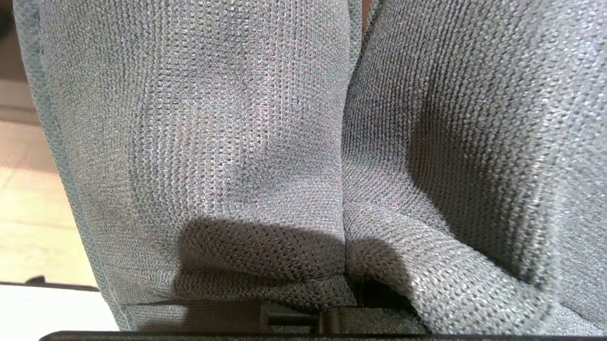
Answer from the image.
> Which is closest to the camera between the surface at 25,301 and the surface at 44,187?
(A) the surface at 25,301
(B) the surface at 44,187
(A) the surface at 25,301
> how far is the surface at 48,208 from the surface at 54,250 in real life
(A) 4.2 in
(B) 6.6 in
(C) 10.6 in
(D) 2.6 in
(A) 4.2 in
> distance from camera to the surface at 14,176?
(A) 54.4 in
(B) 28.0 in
(B) 28.0 in
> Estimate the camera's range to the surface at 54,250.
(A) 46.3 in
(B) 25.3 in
(B) 25.3 in
